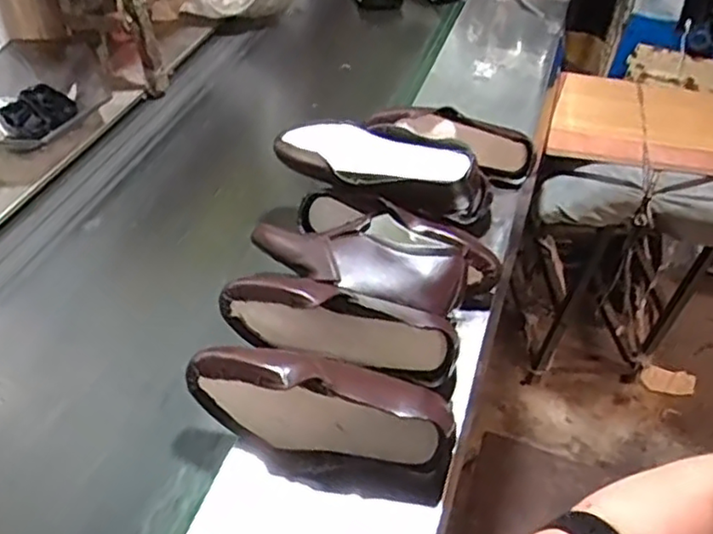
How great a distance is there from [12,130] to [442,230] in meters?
0.740

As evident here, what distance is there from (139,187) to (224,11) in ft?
1.608

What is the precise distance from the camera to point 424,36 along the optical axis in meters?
1.541

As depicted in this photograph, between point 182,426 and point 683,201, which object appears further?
point 683,201

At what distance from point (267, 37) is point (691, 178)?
89.7 cm

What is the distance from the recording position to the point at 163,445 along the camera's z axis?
2.589 ft

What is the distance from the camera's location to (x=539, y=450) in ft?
5.397

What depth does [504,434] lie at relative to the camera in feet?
5.515

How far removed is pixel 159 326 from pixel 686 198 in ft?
2.939

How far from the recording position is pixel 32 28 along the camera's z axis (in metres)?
1.229

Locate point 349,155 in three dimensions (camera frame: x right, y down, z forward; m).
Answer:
(-0.010, -0.158, 0.965)

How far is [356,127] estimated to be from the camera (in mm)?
991

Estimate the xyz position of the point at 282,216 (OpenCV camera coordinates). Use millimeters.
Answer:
(-114, -79, 1060)

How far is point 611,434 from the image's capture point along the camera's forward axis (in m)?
1.632

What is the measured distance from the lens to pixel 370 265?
863 millimetres

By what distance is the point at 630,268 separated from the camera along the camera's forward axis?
64.25 inches

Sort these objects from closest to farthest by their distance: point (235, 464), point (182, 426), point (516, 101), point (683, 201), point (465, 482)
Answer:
point (235, 464)
point (182, 426)
point (683, 201)
point (516, 101)
point (465, 482)

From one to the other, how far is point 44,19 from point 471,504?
134.8 centimetres

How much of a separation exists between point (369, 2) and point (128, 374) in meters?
1.032

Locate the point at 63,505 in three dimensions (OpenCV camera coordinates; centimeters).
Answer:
(-31.9, 25.9, 74.1)

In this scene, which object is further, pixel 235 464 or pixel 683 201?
pixel 683 201

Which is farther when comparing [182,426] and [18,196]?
[18,196]

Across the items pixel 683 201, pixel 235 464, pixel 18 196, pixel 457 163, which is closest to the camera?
pixel 235 464
